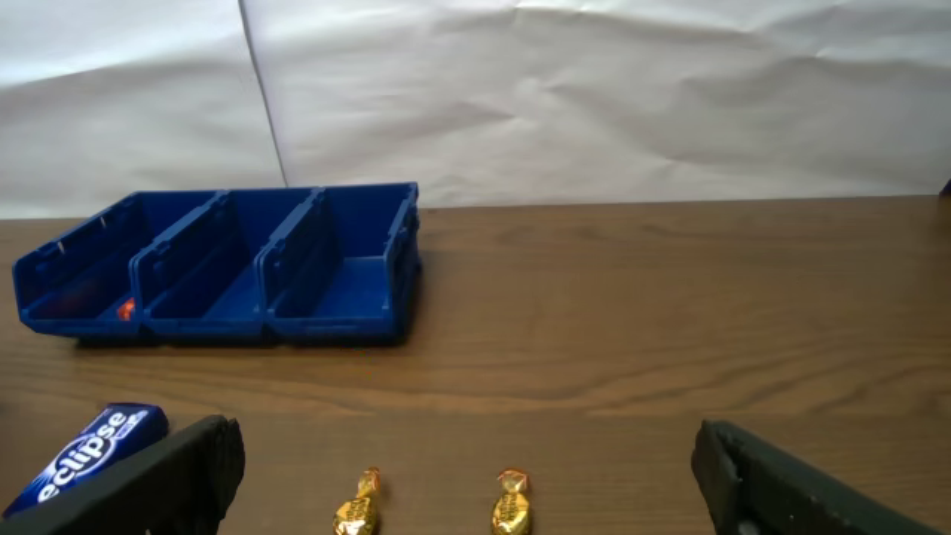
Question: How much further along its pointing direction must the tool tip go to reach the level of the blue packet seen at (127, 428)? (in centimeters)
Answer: 13.5 cm

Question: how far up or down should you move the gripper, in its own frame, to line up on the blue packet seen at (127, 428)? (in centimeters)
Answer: 14.8 cm down

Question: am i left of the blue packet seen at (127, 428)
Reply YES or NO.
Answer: NO

